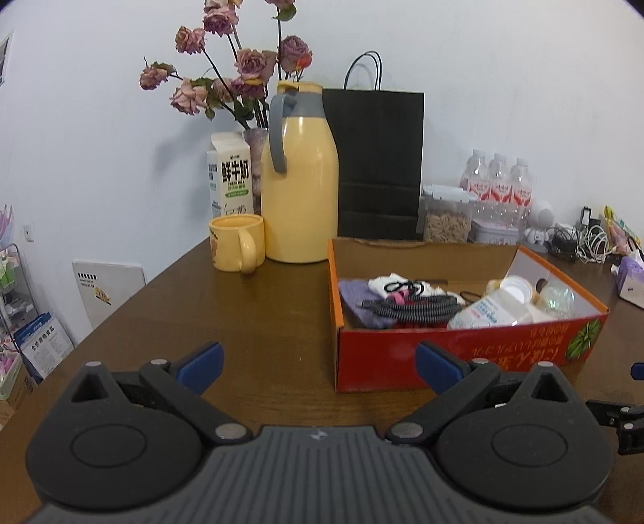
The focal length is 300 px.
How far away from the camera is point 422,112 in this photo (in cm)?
51.8

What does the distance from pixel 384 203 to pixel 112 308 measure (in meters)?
1.067

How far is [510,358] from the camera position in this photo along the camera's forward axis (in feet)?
0.784

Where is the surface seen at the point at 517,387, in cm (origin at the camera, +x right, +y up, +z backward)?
(6.6, -3.9, -7.9)

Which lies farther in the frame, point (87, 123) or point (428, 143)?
point (87, 123)

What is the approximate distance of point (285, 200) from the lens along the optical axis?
0.487m

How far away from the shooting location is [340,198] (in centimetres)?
62.4

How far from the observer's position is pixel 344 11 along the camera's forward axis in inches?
20.92

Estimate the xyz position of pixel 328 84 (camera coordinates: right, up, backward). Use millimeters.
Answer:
(20, 439, -621)

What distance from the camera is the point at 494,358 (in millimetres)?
237

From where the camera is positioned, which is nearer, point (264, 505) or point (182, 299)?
point (264, 505)

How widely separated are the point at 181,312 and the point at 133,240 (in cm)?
66.3

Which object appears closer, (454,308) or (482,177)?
(454,308)

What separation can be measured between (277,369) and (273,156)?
31.2cm

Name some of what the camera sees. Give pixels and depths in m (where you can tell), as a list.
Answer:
- blue pack (42,343)
- milk carton (230,177): 0.562 m

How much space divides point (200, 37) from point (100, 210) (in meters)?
0.701

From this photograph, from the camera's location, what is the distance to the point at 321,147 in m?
0.473

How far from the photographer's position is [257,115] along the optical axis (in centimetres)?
56.2
